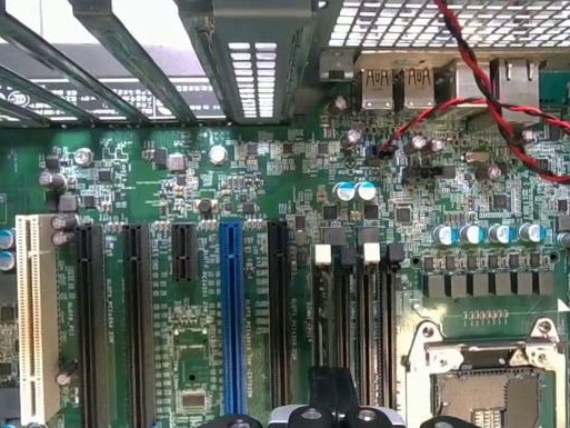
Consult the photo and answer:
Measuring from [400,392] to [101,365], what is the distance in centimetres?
13.4

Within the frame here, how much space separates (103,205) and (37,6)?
11.5cm

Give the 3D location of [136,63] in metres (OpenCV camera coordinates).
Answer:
(-0.039, -0.040, 0.116)

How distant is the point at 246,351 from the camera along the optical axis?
0.196 meters

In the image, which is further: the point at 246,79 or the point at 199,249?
the point at 199,249

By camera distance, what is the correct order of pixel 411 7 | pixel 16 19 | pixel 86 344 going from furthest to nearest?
pixel 86 344, pixel 411 7, pixel 16 19

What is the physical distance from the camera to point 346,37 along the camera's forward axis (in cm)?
15.2

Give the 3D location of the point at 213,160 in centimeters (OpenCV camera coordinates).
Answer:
(-3.1, -2.4, 19.4)

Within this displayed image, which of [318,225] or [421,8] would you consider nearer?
[421,8]

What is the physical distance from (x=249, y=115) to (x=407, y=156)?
0.074m

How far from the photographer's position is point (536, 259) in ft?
0.657

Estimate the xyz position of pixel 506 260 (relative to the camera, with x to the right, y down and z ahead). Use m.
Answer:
(0.103, 0.022, 0.199)

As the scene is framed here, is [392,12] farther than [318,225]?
No

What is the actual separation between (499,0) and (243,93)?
0.268 feet

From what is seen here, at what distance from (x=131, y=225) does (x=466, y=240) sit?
146 millimetres

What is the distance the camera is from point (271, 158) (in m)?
0.196

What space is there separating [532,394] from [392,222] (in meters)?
0.104

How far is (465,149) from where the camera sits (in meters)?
0.200

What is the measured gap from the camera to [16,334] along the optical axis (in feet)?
0.628

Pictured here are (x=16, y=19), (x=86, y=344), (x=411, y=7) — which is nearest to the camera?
(x=16, y=19)

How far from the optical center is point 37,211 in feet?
0.628

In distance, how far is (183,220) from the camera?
0.640ft

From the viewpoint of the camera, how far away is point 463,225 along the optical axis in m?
0.199
